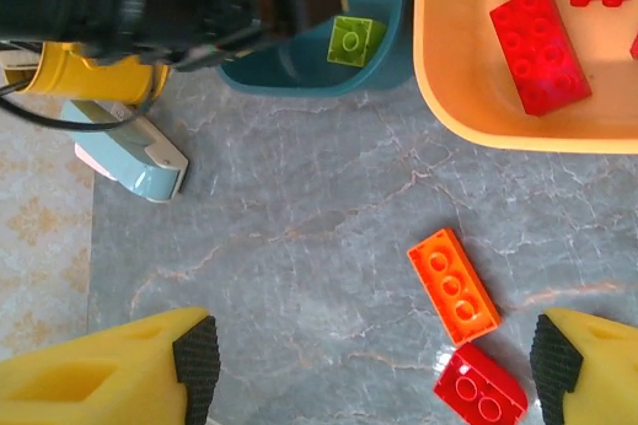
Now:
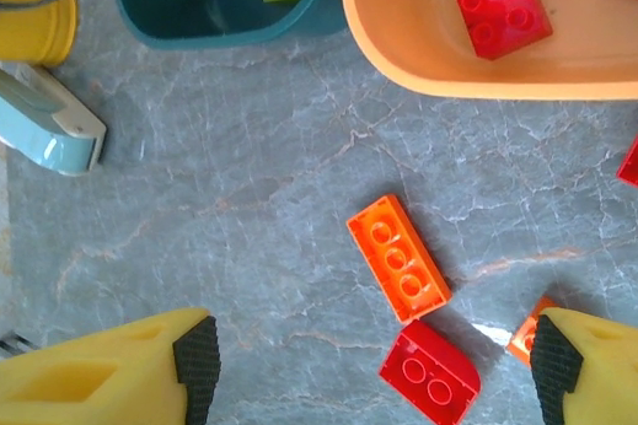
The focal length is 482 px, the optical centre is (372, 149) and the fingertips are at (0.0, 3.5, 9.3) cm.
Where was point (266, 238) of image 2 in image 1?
[330, 265]
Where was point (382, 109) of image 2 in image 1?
[442, 153]
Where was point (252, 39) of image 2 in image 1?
[323, 93]
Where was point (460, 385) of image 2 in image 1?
[509, 402]
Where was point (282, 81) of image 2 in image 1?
[351, 126]
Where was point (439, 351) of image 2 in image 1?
[490, 372]
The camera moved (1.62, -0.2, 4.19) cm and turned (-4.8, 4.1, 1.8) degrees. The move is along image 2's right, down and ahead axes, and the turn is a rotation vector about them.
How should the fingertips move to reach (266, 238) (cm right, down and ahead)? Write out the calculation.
Match in image 1: (330, 265)
Lens distortion: small
Corrected for the turn = (330, 265) rotated by (4.8, -4.1, -1.8) degrees = (299, 226)
Parallax in x = 299 - 266 = 33 px
Pixels from centre = 299 - 372 = -73 px
Depth = (focal length · move right - pixels from centre · move ahead) / parallax = (482 · 1.62 - (-73) · 4.19) / 33 = (780.84 - (-305.87)) / 33 = 1086.71 / 33 = 32.9 cm
Right of the camera = (x - centre x) · depth / focal length = (266 - 372) · 32.9 / 482 = -7.2 cm
Down from the camera = (y - centre y) · depth / focal length = (238 - 149) · 32.9 / 482 = 6.1 cm
From the fingertips = (right, down, depth) - fingertips = (-7.2, 6.1, 32.9) - (0.0, 3.5, 9.3) = (-7.2, 2.6, 23.6) cm
If I closed now, would that point be between the fingertips? no
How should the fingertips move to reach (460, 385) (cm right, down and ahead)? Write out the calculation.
Match in image 1: (509, 402)
Lens distortion: small
Corrected for the turn = (509, 402) rotated by (4.8, -4.1, -1.8) degrees = (475, 345)
Parallax in y = 345 - 385 = -40 px
Pixels from centre = 345 - 149 = 196 px
Depth = (focal length · move down - pixels from centre · move ahead) / parallax = (482 · (-0.2) - 196 · 4.19) / (-40) = (-96.4 - 821.24) / (-40) = -917.64 / (-40) = 22.9 cm
Right of the camera = (x - centre x) · depth / focal length = (460 - 372) · 22.9 / 482 = 4.2 cm
Down from the camera = (y - centre y) · depth / focal length = (385 - 149) · 22.9 / 482 = 11.2 cm
From the fingertips = (right, down, depth) - fingertips = (4.2, 11.2, 22.9) - (0.0, 3.5, 9.3) = (4.2, 7.7, 13.6) cm
If I closed now, would that point be between the fingertips? no
